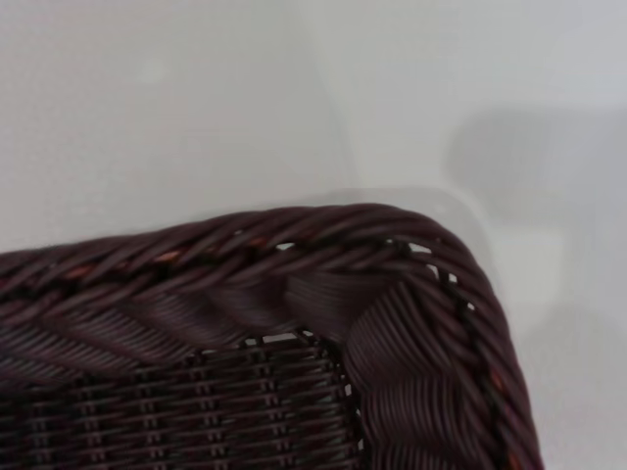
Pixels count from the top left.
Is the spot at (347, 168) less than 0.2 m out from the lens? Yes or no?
No.
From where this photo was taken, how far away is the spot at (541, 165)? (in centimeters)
28.9 cm.
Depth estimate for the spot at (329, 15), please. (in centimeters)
27.7 cm.
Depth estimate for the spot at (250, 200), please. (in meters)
0.271 m.
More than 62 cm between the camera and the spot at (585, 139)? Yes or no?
No.
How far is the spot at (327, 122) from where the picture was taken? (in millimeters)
277 mm.
